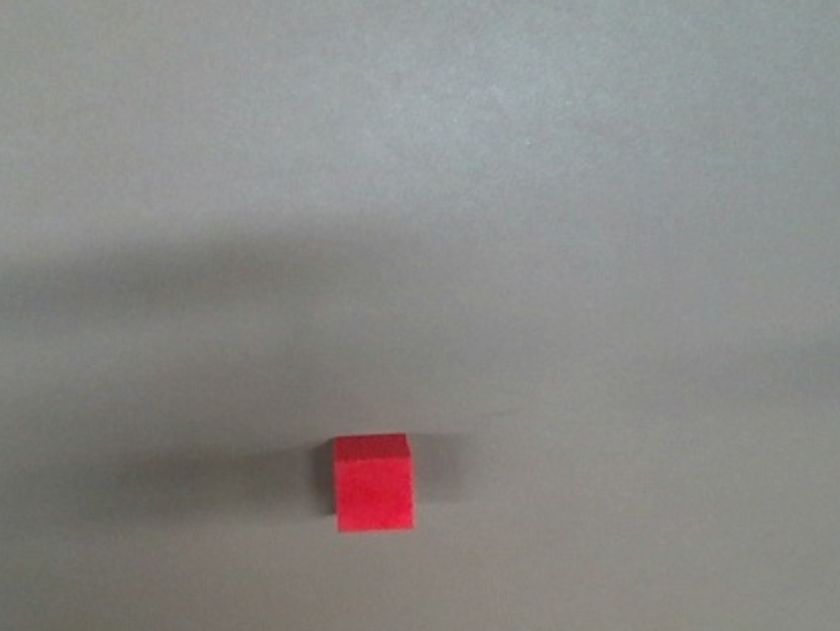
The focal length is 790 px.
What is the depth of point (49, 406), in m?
0.374
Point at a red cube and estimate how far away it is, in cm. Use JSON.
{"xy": [374, 465], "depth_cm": 35.0}
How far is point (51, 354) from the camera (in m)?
0.368
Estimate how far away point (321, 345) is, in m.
0.370
